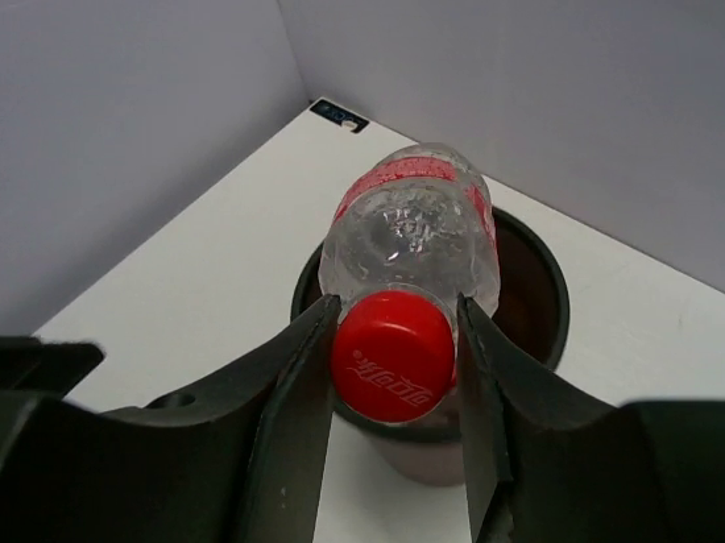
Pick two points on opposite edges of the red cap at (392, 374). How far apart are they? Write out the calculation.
True size ≈ 3.3 cm
Endpoints: (392, 290), (392, 422)
Size in pixels = 422 - 290 = 132 px
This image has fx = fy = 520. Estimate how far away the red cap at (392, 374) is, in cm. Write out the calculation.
Distance from the camera = focal length * true size / size in pixels = 520 * 3.3 / 132 = 13.0 cm
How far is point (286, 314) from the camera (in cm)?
64.6
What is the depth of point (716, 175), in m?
0.518
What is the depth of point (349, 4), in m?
0.680
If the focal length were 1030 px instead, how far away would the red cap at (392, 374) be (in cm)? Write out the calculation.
Distance from the camera = focal length * true size / size in pixels = 1030 * 3.3 / 132 = 25.8 cm
